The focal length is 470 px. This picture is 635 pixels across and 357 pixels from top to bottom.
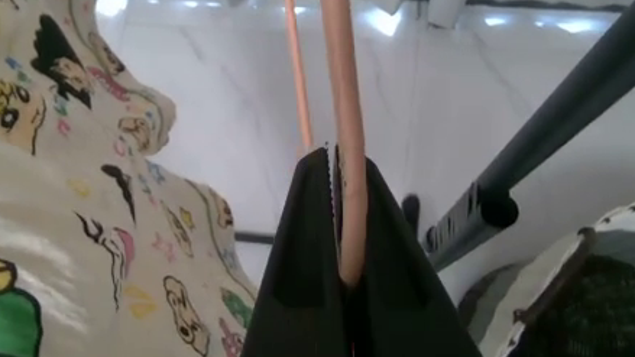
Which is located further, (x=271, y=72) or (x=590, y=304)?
(x=271, y=72)

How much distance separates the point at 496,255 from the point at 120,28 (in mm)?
1133

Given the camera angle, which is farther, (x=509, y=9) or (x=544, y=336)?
(x=509, y=9)

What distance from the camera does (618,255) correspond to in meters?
0.847

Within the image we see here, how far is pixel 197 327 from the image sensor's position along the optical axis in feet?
1.188

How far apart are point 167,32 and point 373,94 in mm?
591

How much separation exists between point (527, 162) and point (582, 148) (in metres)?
0.949

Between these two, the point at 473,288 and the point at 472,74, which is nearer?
the point at 473,288

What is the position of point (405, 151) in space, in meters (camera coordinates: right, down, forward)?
(0.207, -0.065, 1.117)

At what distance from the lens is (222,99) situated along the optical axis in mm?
1190

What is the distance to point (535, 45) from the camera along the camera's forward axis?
1160 millimetres

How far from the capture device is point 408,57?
1.181 m

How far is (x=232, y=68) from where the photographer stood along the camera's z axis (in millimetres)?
1210

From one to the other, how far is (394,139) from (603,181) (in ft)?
1.539

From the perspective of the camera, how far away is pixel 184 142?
1165 mm

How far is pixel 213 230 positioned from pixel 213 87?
2.610 ft

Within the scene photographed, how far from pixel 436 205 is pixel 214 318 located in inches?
30.13

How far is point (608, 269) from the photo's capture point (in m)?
0.886

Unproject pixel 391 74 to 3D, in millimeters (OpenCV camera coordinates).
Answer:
(182, -260, 1172)

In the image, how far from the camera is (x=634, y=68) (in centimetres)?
17.2

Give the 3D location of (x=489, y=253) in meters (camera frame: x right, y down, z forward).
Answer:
(0.374, 0.164, 1.038)
